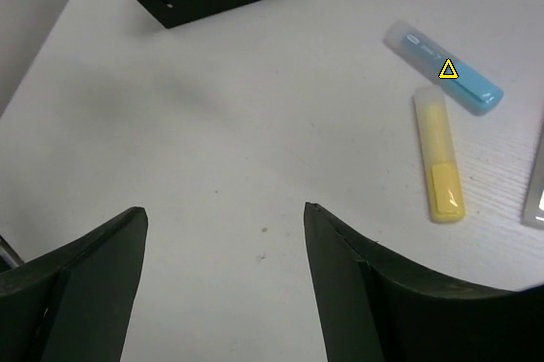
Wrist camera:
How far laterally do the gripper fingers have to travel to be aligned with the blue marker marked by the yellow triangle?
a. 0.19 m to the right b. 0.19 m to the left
a. 0.19 m to the right
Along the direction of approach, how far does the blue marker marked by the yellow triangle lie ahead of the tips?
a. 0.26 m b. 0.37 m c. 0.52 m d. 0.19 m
d. 0.19 m
